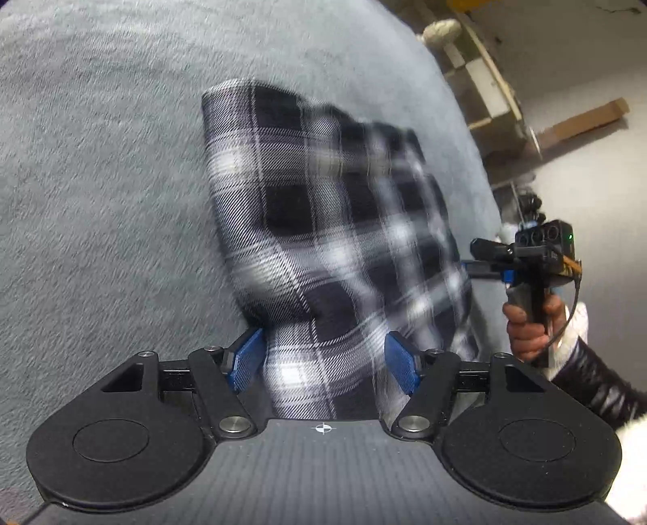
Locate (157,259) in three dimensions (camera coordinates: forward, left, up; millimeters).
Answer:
(111, 70, 2)

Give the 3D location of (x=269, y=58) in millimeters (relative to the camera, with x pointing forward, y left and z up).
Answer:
(187, 43, 157)

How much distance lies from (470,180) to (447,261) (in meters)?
0.362

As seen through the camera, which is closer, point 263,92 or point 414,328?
point 263,92

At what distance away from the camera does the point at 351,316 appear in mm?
148

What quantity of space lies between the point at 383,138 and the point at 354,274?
12.3 cm

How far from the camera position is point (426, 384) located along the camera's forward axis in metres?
0.076

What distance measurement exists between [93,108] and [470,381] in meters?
0.193

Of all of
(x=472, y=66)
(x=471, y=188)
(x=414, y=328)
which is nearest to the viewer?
(x=414, y=328)

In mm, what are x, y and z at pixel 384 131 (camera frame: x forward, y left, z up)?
(225, -48, 108)

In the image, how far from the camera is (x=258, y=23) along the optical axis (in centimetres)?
18.7

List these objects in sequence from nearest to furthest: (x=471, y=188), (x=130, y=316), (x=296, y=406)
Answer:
(x=130, y=316)
(x=296, y=406)
(x=471, y=188)

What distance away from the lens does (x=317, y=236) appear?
15.2 centimetres

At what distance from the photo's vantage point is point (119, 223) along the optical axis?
101 millimetres

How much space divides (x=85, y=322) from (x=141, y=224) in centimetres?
4.7

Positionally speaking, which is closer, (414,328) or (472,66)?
(414,328)

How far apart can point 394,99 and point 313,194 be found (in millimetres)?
269

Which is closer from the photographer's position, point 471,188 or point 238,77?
point 238,77

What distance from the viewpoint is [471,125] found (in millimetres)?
1137

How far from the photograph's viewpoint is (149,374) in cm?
7.5

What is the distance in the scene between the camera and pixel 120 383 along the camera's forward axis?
7.0 cm

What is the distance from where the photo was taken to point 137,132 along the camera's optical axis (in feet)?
0.363

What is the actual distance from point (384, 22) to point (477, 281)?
0.520m
